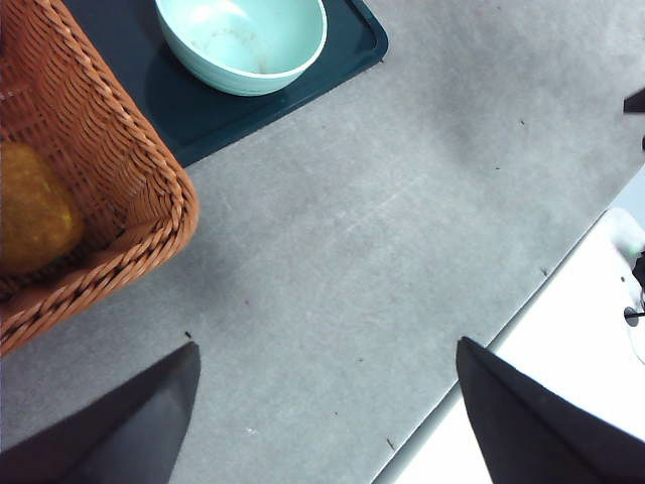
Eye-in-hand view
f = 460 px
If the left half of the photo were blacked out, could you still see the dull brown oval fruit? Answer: No.
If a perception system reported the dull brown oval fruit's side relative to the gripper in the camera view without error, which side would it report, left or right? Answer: Left.
